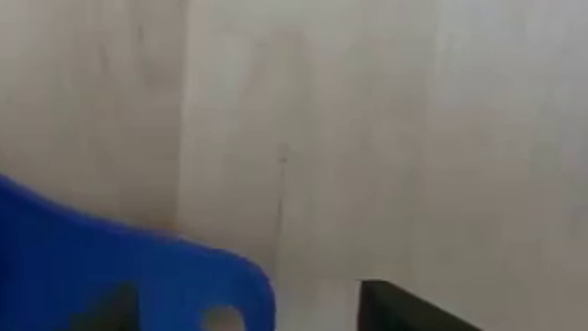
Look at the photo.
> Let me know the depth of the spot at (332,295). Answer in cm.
The spot at (332,295) is at a depth of 13.1 cm.
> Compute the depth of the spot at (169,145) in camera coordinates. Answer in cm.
The spot at (169,145) lies at roughly 13.2 cm from the camera.
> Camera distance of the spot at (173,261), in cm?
From where the picture was taken, the spot at (173,261) is about 12.1 cm away.
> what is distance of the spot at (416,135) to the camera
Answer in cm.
In this image, the depth of the spot at (416,135) is roughly 12.7 cm.
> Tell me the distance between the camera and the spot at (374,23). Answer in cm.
In this image, the depth of the spot at (374,23) is roughly 12.6 cm.
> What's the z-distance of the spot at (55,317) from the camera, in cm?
The spot at (55,317) is at a depth of 13.1 cm.
